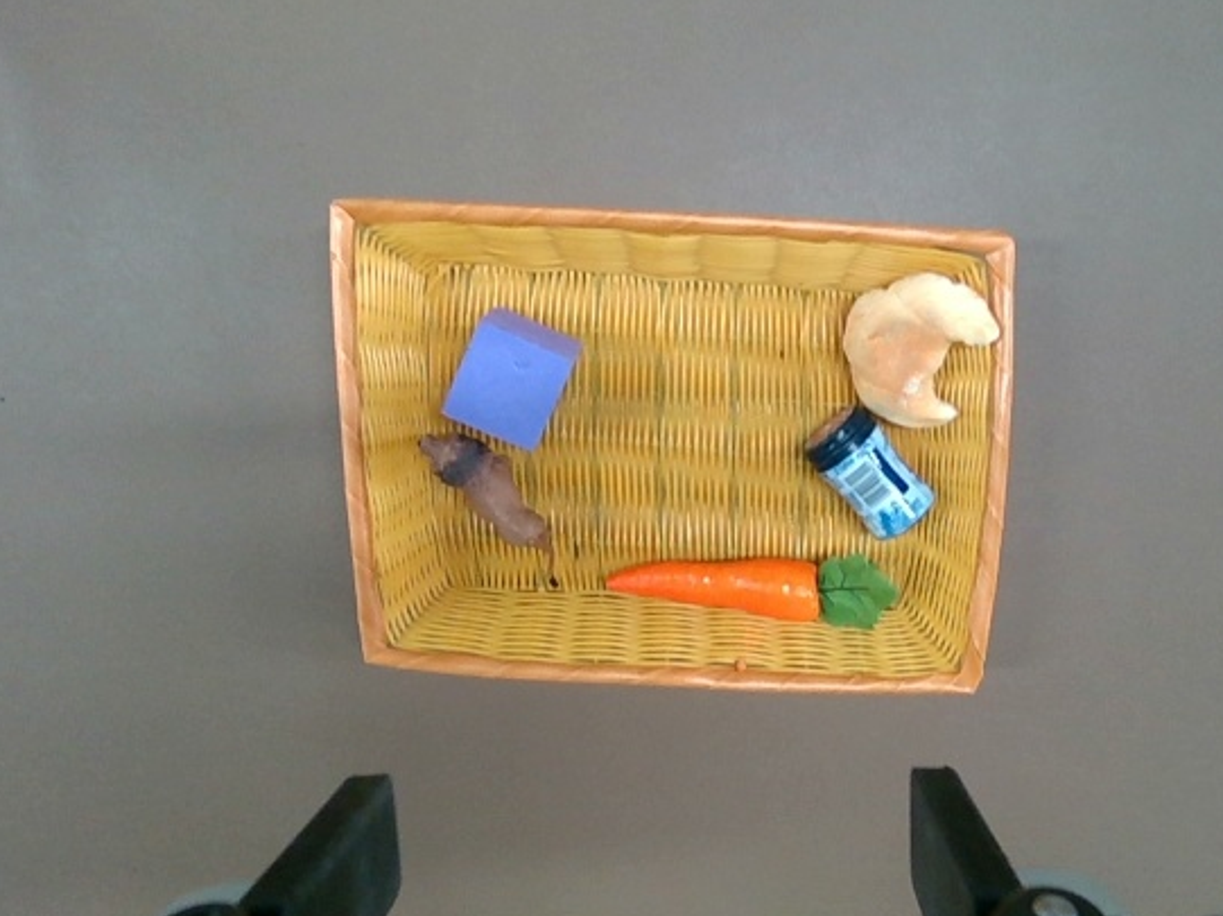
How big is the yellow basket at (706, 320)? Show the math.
Physical size ~ 39.4 cm
Opposite edges: (343, 434), (1007, 464)
Size in the image = sqrt((1007 - 343)**2 + (464 - 434)**2) = 665 px
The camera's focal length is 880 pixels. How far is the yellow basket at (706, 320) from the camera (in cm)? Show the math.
Distance from the camera = focal length * physical size / size in the image = 880 * 39.4 / 665 = 52.1 cm
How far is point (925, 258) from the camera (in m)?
0.512
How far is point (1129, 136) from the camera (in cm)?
54.8
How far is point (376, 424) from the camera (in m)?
0.526
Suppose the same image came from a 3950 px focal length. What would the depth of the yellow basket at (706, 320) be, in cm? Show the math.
Distance from the camera = focal length * physical size / size in the image = 3950 * 39.4 / 665 = 234.0 cm
